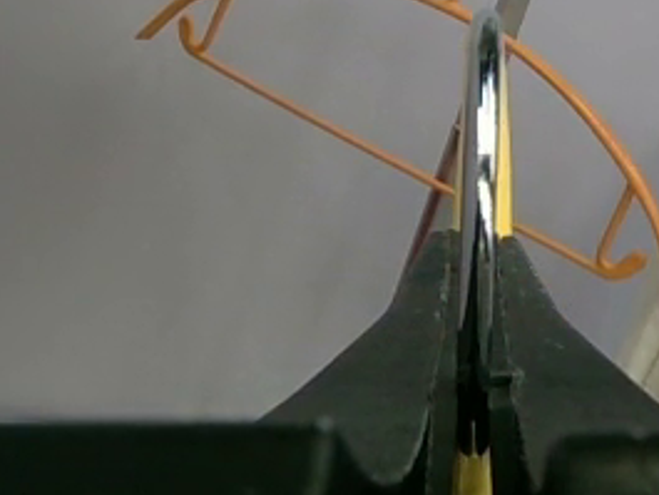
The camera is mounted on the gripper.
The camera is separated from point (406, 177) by 90cm.
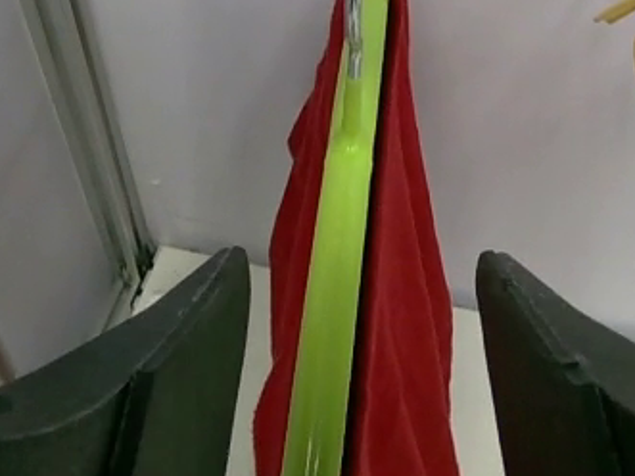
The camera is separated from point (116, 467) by 8cm.
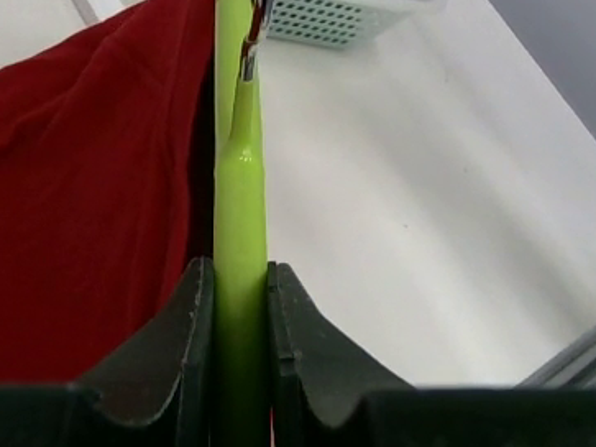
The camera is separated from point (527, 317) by 59cm.
